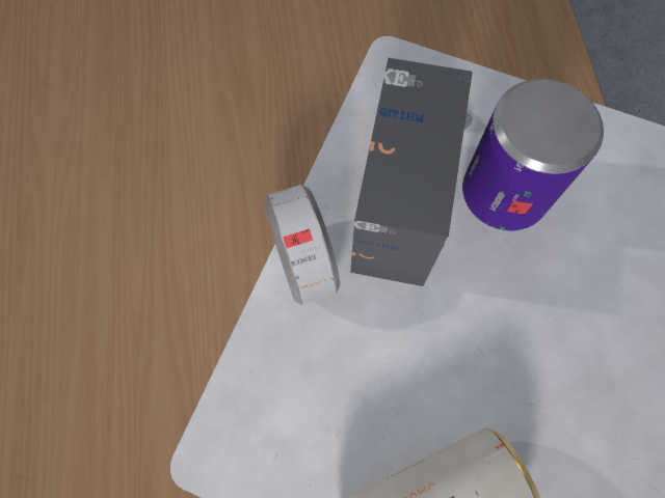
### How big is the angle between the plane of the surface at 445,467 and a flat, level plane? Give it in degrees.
48

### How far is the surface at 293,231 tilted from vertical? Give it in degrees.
83

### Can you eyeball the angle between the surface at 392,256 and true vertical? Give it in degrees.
0

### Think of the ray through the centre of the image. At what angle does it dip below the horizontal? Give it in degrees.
70

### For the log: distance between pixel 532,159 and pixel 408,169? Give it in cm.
8

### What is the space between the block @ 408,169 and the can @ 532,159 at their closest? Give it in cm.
2

